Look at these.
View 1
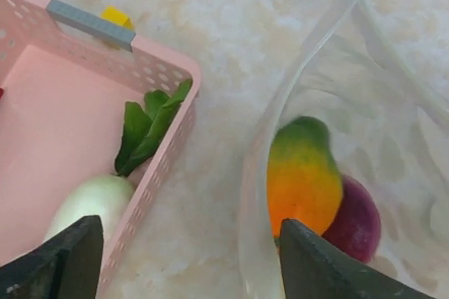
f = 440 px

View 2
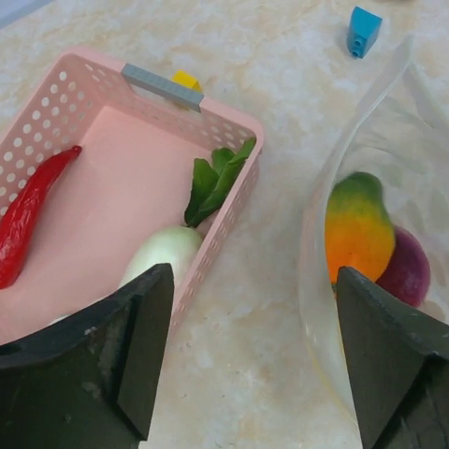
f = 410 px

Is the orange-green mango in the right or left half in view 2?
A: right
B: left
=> A
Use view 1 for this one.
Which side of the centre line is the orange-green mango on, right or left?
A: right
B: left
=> A
